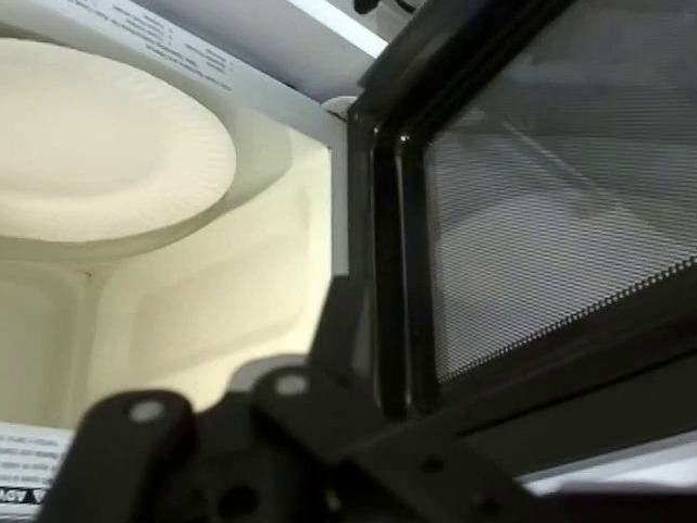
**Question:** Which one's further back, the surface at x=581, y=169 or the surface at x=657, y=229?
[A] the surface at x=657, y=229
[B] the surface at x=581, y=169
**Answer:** [B] the surface at x=581, y=169

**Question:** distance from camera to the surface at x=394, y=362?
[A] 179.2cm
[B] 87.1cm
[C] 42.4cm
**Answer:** [C] 42.4cm

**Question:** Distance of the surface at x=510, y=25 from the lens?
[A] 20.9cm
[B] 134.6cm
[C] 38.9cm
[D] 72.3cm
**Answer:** [C] 38.9cm

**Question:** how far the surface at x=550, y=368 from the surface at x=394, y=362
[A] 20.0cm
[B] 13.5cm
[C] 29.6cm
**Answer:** [B] 13.5cm

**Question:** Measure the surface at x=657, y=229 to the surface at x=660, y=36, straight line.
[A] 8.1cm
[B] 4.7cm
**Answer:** [A] 8.1cm

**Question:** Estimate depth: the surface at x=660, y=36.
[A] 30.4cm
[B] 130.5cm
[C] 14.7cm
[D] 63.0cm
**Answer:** [A] 30.4cm

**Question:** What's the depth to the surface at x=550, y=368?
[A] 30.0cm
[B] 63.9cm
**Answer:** [A] 30.0cm

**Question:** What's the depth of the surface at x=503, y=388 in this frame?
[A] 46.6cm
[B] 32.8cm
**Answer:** [B] 32.8cm

